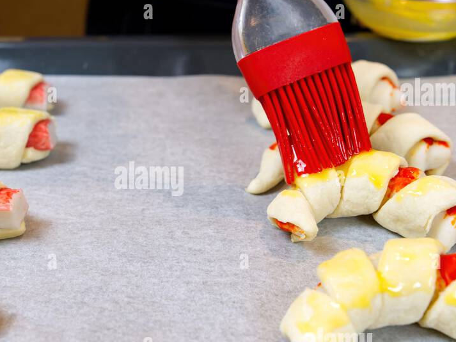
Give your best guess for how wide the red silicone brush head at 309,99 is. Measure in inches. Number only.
1.5
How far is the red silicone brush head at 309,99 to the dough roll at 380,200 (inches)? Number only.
2.0
